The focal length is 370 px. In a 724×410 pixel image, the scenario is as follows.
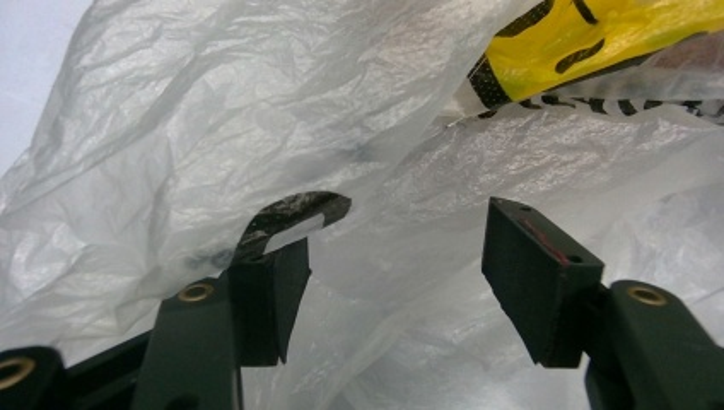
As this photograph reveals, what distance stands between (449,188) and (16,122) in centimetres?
21.1

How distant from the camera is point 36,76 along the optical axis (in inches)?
7.67

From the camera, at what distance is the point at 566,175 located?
0.171 m

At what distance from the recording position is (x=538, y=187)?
0.171 meters

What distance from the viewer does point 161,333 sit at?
0.063 metres

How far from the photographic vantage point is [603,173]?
17.3cm

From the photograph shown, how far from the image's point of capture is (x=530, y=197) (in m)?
0.171

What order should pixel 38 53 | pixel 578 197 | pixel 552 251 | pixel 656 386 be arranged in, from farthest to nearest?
pixel 38 53 > pixel 578 197 > pixel 552 251 > pixel 656 386

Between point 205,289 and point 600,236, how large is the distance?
0.174 metres

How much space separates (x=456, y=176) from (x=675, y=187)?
0.342 feet

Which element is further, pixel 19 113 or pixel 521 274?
pixel 19 113

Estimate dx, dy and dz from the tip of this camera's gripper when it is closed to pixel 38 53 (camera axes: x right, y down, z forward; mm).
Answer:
(-188, -91, 89)

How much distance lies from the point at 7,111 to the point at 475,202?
0.761ft

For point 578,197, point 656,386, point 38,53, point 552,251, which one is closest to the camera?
point 656,386

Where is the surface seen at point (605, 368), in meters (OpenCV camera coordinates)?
(0.046, 0.031, 0.069)

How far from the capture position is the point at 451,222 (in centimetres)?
17.0

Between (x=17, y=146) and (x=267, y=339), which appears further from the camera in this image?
(x=17, y=146)

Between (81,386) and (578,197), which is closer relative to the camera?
(81,386)

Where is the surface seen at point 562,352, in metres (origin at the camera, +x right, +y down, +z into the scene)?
(0.042, 0.031, 0.078)

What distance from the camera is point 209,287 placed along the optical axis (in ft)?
0.247

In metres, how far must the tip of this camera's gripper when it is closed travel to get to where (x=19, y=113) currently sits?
0.199

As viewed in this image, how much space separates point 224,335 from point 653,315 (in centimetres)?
7.4

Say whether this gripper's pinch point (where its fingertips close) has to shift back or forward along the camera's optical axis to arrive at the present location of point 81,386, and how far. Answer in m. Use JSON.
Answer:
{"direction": "back", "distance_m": 0.051}

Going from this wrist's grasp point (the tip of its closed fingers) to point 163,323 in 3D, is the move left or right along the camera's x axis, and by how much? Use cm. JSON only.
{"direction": "left", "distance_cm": 4.5}

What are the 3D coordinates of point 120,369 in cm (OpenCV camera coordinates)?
(-4.4, 3.0, 6.7)

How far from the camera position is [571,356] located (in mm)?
78

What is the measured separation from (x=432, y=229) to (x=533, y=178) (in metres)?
0.053
